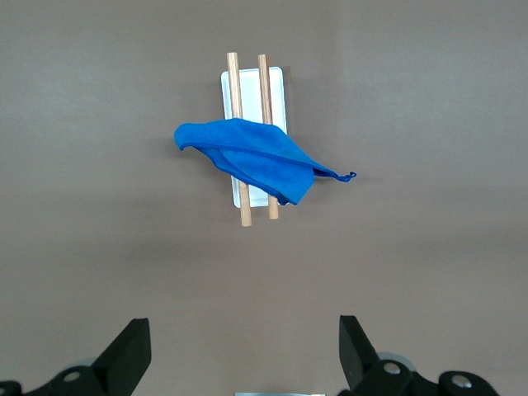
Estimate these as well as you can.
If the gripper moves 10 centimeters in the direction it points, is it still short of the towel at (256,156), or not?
Yes.

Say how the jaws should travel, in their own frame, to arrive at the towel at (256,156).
0.3 centimeters left; 9.9 centimeters up; 27.5 centimeters forward.

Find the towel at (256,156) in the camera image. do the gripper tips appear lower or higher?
Lower.

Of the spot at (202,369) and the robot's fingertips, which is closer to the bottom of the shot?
The spot at (202,369).

